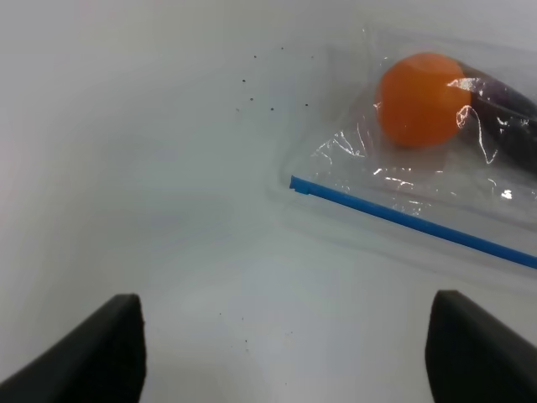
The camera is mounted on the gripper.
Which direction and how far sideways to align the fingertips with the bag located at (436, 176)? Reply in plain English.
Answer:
The side offset from the fingertips to the bag located at (436, 176) works out to 5.2 inches right.
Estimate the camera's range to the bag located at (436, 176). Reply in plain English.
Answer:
From the look of it, the bag located at (436, 176) is 16.3 inches from the camera.
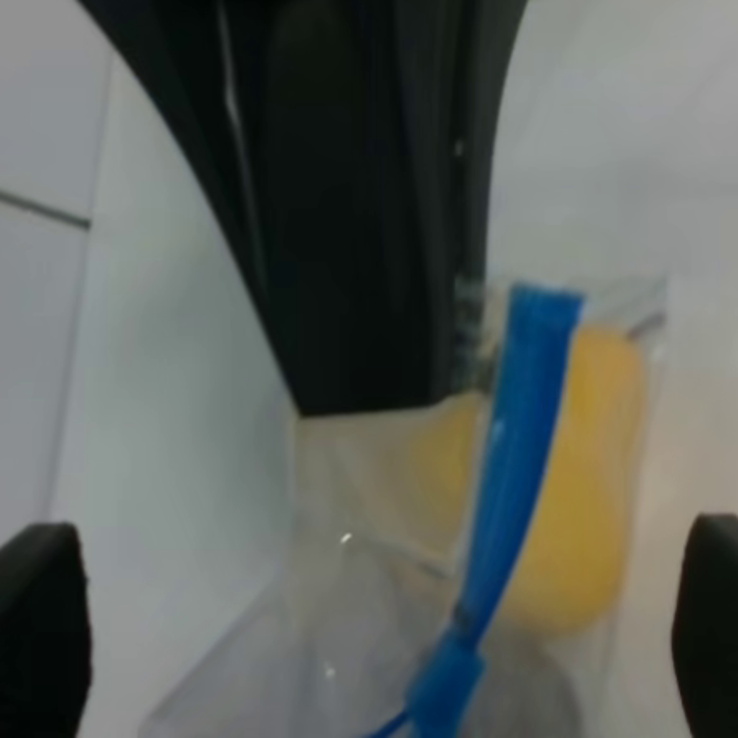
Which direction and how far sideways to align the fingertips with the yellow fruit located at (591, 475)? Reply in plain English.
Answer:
The side offset from the fingertips to the yellow fruit located at (591, 475) works out to 2.4 inches right.
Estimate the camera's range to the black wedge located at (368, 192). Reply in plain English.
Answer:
From the look of it, the black wedge located at (368, 192) is 5.0 inches from the camera.
